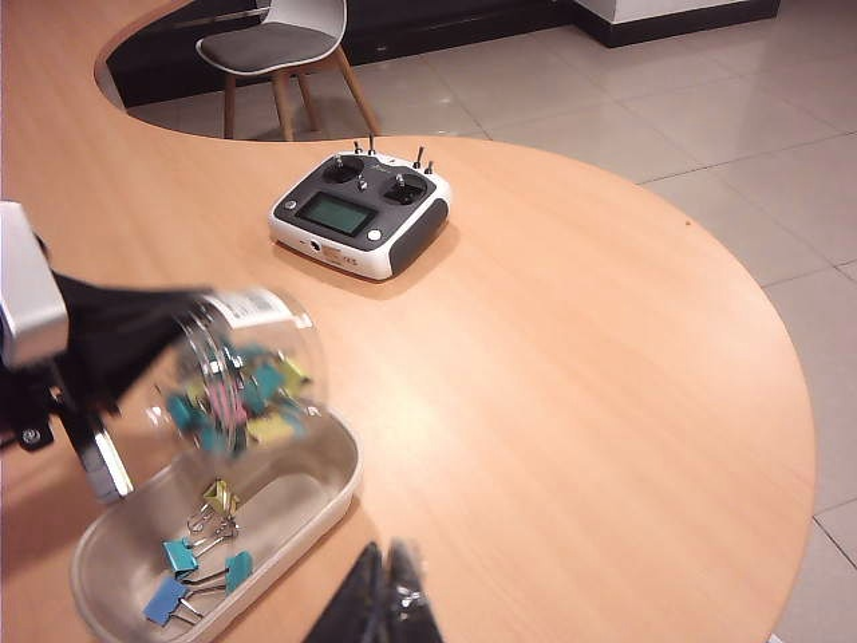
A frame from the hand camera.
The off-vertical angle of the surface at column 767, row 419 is 90 deg.
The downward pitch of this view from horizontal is 43 deg.
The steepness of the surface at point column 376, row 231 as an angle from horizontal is 10 deg.
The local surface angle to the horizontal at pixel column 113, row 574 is 72 deg.
